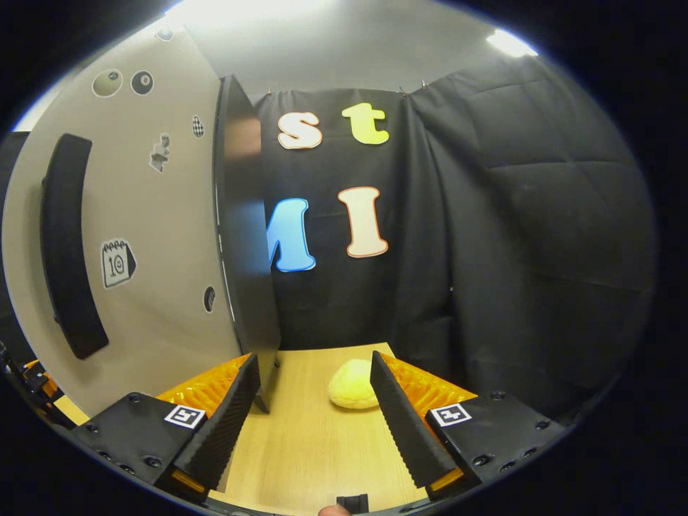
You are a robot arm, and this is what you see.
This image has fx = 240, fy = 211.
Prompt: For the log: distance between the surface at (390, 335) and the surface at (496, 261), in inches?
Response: 19.6 in

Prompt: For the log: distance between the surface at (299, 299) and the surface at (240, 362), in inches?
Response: 26.1 in

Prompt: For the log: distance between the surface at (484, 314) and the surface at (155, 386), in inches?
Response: 33.4 in

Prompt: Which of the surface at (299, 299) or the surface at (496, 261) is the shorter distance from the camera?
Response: the surface at (496, 261)

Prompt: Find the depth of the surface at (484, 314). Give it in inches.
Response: 25.4 in

